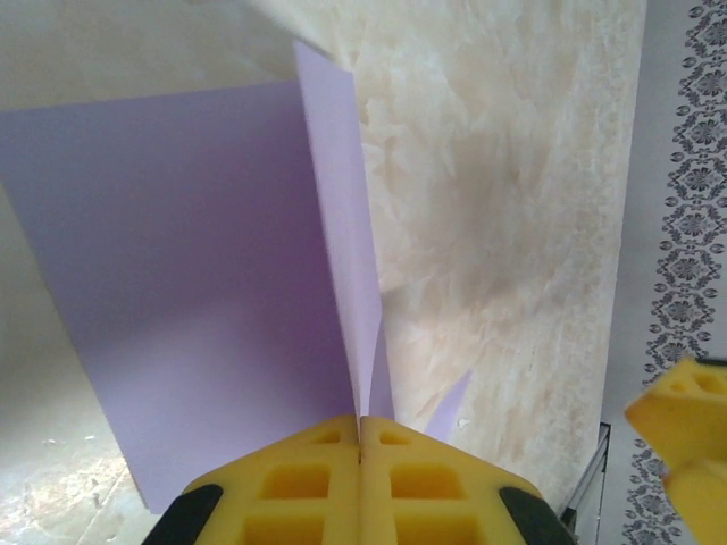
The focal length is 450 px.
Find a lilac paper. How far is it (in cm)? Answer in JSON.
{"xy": [167, 209], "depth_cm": 11.0}
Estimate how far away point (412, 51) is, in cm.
18.0
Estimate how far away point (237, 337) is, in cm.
12.9
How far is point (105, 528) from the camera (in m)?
0.107
